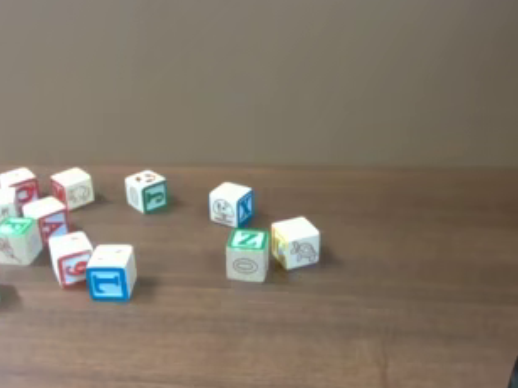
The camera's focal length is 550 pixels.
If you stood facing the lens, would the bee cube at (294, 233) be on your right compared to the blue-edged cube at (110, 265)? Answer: no
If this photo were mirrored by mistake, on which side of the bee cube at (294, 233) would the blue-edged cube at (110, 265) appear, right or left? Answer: right
